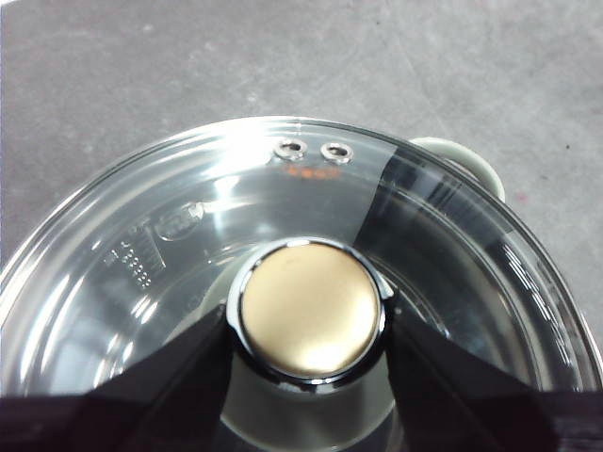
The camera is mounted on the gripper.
> depth of point (102, 194) relative to point (27, 320), how much more
In inches, please. Round it.
1 inch
> closer one? the lid at (189, 236) / point (260, 427)
point (260, 427)
> depth of point (231, 427)
In inches, please. Round it.
5 inches
> Please estimate how far point (27, 320) lies from the lid at (189, 236). In inches, please. Round it.
3 inches
> Point (546, 210) — depth? In inches, please. Round it.
15 inches
